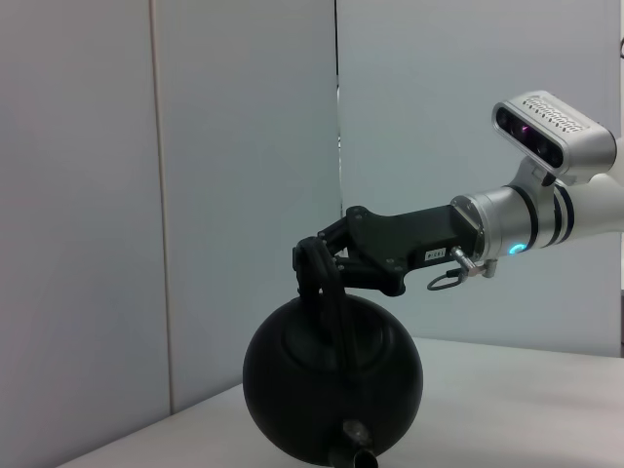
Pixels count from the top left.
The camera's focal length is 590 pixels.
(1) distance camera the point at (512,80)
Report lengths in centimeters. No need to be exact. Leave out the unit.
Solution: 81
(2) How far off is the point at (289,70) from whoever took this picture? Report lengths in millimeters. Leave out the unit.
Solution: 818
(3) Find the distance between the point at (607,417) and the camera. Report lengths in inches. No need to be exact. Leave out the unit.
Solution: 23
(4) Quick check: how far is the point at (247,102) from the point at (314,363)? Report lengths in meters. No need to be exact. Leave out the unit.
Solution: 0.43
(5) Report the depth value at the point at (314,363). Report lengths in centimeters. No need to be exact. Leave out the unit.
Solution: 39
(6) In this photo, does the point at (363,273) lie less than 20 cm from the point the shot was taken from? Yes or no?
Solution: no
